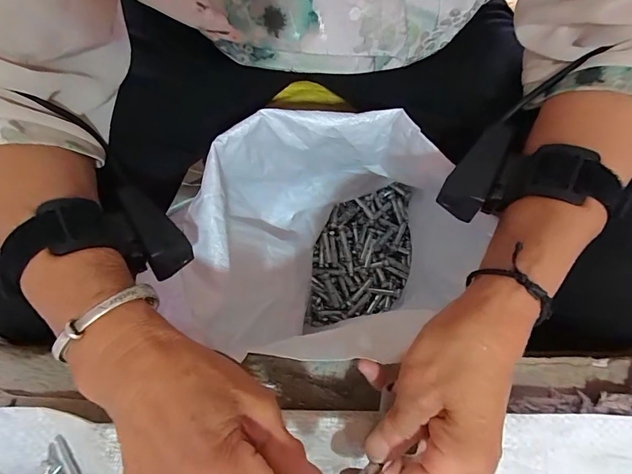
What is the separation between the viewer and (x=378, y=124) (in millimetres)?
325

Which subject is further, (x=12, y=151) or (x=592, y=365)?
(x=592, y=365)

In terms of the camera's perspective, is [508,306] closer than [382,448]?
Yes

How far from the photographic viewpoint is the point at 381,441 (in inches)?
8.63

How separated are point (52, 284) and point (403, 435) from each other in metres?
0.21

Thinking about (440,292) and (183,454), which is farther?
(440,292)

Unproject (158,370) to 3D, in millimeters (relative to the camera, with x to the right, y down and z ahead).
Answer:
(-77, 65, 185)

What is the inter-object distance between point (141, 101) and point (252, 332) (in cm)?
22.4

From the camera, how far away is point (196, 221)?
0.996ft

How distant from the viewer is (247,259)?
0.37 m

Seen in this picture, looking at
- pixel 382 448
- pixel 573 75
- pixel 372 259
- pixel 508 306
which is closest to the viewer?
pixel 508 306

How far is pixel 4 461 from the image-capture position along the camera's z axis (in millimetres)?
252

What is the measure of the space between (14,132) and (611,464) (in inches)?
17.40

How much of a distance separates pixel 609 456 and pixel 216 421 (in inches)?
10.45

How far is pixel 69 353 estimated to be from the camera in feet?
0.66

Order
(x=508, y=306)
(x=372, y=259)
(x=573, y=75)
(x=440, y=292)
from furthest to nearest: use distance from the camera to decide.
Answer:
(x=372, y=259), (x=440, y=292), (x=573, y=75), (x=508, y=306)

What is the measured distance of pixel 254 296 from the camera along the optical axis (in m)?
0.37

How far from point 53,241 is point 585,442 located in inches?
14.19

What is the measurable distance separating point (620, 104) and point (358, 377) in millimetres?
249

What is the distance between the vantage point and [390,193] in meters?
0.62

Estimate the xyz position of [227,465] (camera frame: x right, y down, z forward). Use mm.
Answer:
(-37, 95, 157)

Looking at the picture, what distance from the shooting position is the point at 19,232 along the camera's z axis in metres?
0.21

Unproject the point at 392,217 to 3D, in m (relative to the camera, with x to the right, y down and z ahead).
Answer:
(0.124, -0.031, 0.614)
